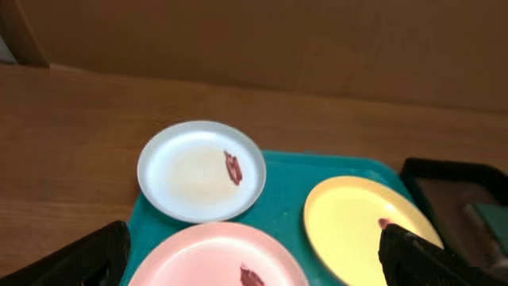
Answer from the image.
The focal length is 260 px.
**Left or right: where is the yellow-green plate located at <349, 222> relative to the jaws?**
right

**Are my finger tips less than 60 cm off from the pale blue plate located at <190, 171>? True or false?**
true

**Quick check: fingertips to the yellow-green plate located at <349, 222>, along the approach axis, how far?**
21.1 cm

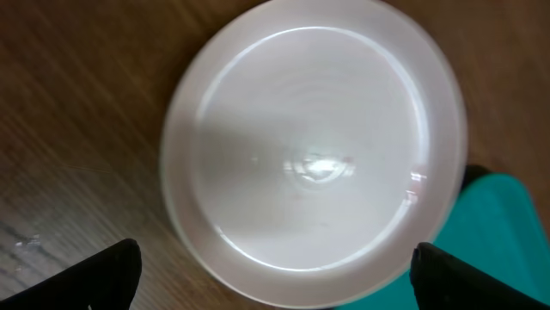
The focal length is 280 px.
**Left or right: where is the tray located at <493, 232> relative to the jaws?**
right

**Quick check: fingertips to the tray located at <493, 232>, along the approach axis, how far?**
12.7 cm

